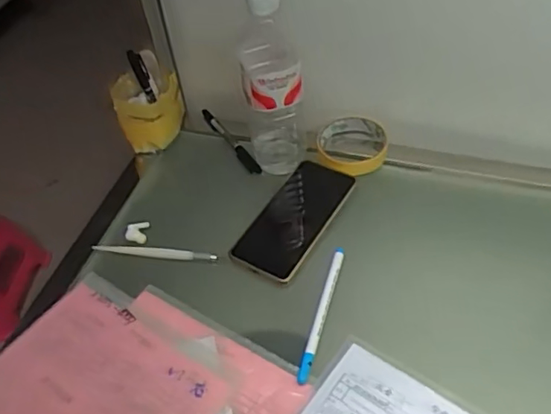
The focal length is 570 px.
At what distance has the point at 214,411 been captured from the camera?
499 mm

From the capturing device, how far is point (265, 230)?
2.476 feet

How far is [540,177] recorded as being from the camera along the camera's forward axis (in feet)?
2.135

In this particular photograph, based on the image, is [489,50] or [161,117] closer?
[489,50]

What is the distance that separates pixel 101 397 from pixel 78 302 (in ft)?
0.342

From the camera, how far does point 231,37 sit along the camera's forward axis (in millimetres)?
656

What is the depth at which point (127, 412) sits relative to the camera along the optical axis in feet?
1.657

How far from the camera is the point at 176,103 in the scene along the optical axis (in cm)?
72.8

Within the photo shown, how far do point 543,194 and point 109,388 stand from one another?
20.02 inches

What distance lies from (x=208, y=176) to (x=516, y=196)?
0.360 meters

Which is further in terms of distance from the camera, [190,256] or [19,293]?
[19,293]

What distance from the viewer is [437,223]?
0.679 metres

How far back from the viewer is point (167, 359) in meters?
0.533

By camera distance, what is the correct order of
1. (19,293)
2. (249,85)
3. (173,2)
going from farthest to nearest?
(19,293) > (173,2) > (249,85)

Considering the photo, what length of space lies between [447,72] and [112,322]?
42.3 centimetres

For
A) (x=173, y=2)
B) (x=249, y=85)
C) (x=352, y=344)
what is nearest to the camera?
(x=352, y=344)

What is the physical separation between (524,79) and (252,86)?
27.6 cm

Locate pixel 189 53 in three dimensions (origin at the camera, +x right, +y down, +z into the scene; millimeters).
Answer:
(-107, -191, 710)

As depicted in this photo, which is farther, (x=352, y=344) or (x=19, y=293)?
(x=19, y=293)

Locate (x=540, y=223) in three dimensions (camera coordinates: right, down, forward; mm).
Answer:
(303, 19, 651)

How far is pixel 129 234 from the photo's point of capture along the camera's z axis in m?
0.621

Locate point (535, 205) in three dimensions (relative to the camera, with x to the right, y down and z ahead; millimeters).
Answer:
(297, -1, 652)

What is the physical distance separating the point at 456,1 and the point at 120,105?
1.244ft
